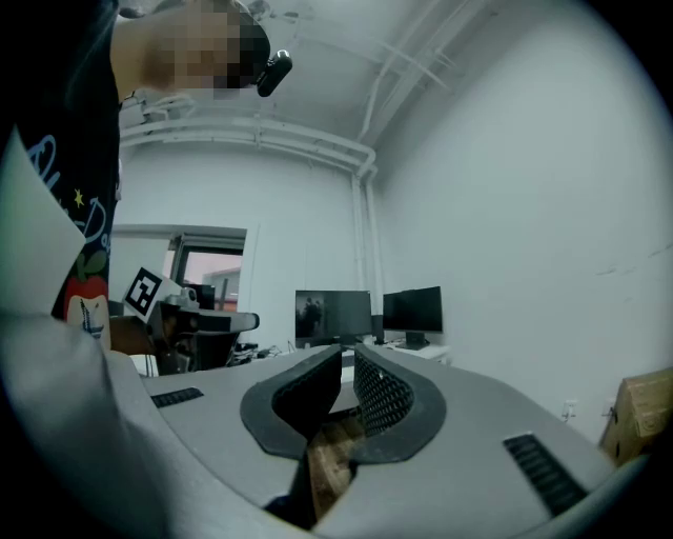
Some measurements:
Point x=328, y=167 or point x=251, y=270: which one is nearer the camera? point x=251, y=270
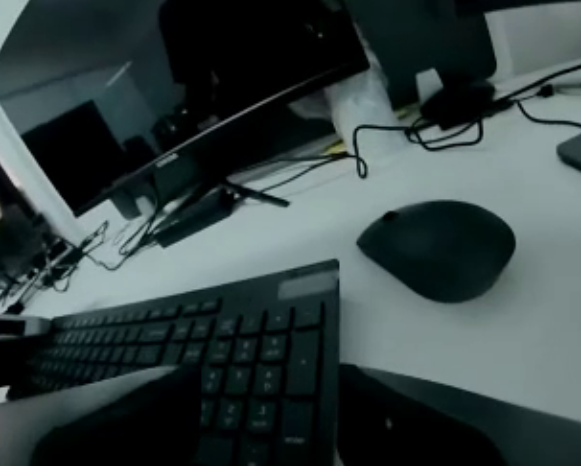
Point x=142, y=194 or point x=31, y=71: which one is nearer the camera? point x=31, y=71
